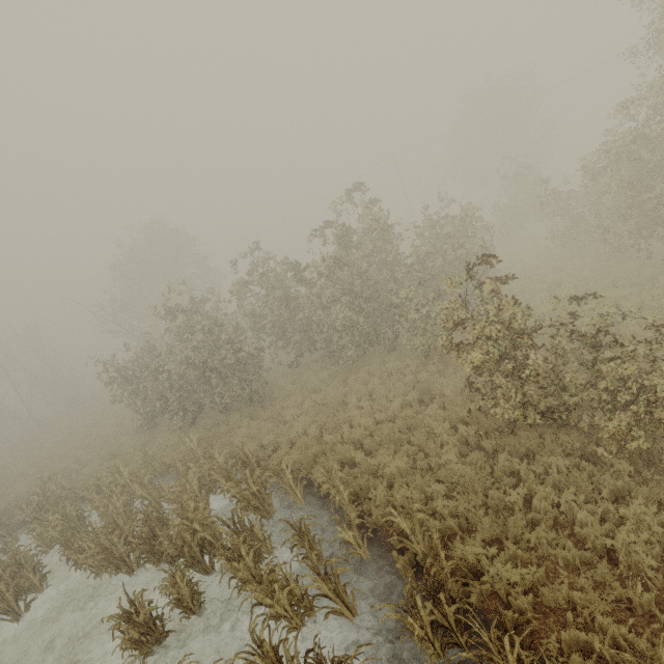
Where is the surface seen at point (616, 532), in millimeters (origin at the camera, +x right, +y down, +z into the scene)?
(4410, 3108, 5141)

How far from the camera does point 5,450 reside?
29.6 metres

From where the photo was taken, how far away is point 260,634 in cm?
527

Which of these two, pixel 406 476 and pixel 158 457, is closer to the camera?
pixel 406 476

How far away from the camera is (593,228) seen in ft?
53.2

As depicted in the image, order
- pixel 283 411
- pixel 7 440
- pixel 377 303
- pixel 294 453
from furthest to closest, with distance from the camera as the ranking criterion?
pixel 7 440, pixel 377 303, pixel 283 411, pixel 294 453

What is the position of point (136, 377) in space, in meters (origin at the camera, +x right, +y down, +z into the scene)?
(-11.10, 2.56, 18.84)

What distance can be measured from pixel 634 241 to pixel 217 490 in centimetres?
1910

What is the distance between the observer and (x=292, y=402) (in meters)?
14.2

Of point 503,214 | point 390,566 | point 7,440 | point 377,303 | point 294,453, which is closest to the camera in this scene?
point 390,566

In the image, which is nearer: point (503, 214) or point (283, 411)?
point (283, 411)

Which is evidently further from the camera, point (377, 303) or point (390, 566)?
point (377, 303)

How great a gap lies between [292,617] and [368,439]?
484 centimetres

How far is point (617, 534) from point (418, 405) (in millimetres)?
6203

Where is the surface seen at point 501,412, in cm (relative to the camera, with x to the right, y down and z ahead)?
(369, 175, 723)

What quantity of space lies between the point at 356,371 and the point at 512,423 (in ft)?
24.4

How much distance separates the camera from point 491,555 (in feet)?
18.5

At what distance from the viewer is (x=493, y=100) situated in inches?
1296

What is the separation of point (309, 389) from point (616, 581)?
11884mm

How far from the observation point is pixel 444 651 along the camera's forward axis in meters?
4.75

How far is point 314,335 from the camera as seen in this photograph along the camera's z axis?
1791cm
